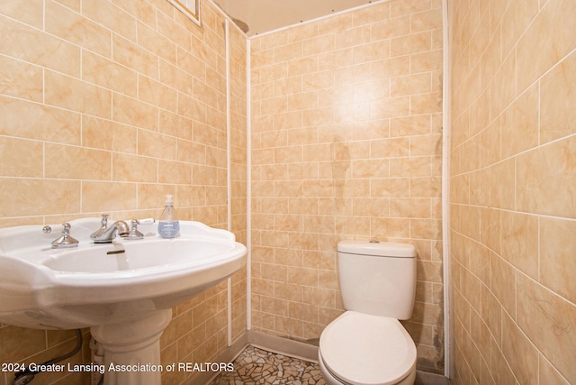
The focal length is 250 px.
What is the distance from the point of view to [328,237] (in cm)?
164

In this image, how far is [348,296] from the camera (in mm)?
1402

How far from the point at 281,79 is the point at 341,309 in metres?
1.62

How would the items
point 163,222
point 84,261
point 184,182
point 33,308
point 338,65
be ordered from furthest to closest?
1. point 338,65
2. point 184,182
3. point 163,222
4. point 84,261
5. point 33,308

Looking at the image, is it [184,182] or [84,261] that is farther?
[184,182]

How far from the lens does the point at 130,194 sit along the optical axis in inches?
41.4

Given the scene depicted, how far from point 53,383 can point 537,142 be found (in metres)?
1.50

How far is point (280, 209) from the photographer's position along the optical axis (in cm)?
177

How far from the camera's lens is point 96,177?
3.06ft

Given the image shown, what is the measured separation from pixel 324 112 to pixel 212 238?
1097 mm

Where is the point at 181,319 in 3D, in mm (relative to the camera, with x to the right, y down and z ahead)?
(-553, 657, 1281)

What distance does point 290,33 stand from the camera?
1.75m

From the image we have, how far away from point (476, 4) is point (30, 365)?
1.91m

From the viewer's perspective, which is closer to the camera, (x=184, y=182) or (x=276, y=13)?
(x=184, y=182)

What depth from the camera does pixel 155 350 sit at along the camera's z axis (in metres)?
0.75

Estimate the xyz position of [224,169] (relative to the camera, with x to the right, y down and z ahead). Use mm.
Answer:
(-419, -154, 1633)

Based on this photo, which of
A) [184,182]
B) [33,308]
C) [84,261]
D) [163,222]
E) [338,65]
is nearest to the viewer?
[33,308]

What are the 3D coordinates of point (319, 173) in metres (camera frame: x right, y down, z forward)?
(0.21, -0.13, 1.66)

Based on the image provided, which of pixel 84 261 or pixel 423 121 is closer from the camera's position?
pixel 84 261

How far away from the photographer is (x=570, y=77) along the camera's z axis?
16.4 inches

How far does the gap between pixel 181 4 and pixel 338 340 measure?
181 cm

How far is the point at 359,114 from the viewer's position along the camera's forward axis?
5.16 ft

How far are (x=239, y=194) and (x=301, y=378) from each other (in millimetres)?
1212
